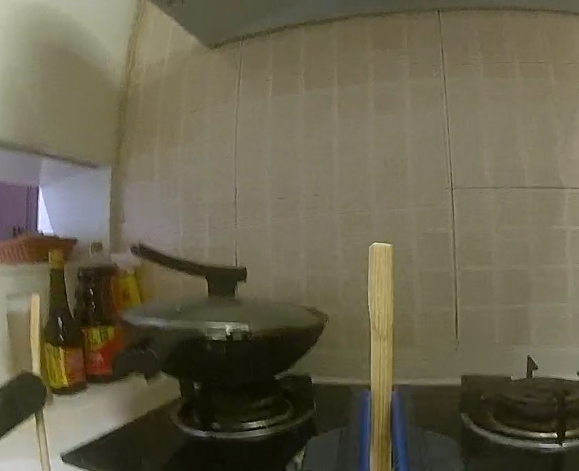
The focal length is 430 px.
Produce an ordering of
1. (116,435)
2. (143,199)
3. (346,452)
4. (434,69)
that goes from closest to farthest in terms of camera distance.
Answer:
1. (346,452)
2. (116,435)
3. (434,69)
4. (143,199)

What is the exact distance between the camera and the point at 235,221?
92.9cm

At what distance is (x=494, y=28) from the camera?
2.480 ft

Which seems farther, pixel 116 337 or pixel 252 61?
pixel 252 61

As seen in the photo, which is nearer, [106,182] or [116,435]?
[116,435]

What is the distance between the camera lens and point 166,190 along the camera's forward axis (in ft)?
3.290

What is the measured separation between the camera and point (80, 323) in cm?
80.2

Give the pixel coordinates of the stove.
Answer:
[499, 469]

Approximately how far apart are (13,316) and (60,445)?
26.4 centimetres

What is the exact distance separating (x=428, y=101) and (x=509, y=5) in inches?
11.72

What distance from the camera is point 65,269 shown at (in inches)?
31.17

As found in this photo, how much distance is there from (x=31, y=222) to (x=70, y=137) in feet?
1.489

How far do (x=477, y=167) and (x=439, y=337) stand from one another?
0.338 m

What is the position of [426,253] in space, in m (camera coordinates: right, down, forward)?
(0.258, 0.031, 0.778)

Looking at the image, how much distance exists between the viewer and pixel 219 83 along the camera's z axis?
0.971 m

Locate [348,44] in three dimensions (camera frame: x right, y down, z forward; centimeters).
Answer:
(10.9, -42.1, 86.6)

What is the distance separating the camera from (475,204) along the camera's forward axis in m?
0.751

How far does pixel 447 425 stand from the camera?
0.478 meters
